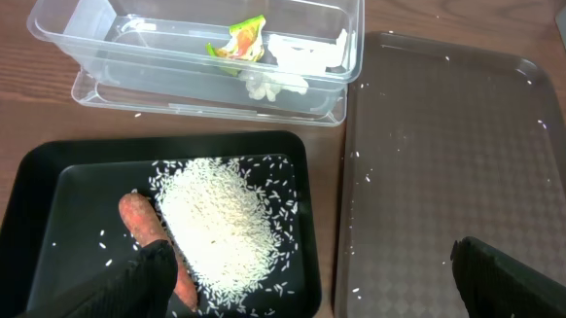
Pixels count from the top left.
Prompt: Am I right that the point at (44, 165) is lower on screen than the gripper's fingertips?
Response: No.

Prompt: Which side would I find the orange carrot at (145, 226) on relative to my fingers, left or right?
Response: That's left.

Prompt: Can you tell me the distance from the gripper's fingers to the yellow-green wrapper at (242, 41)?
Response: About 369 millimeters from the yellow-green wrapper at (242, 41).

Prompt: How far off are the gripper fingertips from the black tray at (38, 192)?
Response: It's 343 millimeters.

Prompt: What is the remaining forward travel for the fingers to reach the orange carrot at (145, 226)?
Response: About 161 millimeters.

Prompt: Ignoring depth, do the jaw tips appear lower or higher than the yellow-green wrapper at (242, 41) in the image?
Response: The jaw tips are lower in the image.

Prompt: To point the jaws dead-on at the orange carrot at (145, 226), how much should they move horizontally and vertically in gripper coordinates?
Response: It's 158 millimeters left and 129 millimeters down.

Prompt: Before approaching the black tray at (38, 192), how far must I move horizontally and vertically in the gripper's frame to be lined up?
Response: Move 269 millimeters left and 106 millimeters down.

